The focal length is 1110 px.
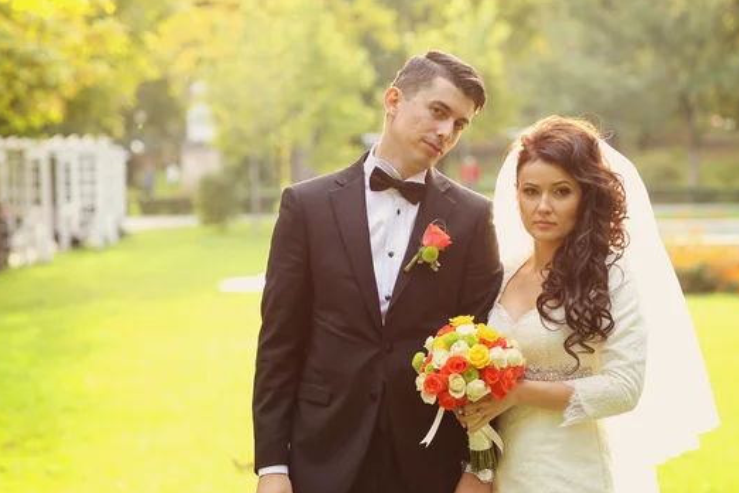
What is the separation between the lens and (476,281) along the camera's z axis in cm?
371

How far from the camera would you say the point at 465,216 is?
3.70 meters

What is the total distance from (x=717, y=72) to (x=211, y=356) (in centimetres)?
3556

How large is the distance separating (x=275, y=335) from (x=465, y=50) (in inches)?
1361

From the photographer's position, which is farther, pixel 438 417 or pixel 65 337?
pixel 65 337

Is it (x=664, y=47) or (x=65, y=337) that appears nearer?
(x=65, y=337)

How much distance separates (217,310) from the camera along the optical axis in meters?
16.7

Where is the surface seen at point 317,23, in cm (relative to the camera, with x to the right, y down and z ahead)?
(-165, -711, 3551)

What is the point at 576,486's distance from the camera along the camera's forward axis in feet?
11.8

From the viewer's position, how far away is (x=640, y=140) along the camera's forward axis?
54.6 m

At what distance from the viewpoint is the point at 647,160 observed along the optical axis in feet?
165

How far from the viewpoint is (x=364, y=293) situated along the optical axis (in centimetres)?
355

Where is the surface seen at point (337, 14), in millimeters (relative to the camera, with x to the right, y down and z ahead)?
(-1216, -8843, 42556)

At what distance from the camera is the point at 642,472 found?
397 centimetres

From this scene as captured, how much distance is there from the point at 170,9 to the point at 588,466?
22.8m

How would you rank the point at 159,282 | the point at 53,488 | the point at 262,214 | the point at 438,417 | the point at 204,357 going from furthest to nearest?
1. the point at 262,214
2. the point at 159,282
3. the point at 204,357
4. the point at 53,488
5. the point at 438,417

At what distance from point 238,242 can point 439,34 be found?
11.9 meters

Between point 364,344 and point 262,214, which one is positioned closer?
point 364,344

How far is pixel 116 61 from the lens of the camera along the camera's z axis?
22.2m

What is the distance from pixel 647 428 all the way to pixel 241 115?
1215 inches

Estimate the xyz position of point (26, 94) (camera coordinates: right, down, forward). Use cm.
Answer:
(-544, -241, 1773)

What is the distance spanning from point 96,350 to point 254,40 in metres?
21.8

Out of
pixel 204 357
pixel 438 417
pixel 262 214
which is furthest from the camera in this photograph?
pixel 262 214
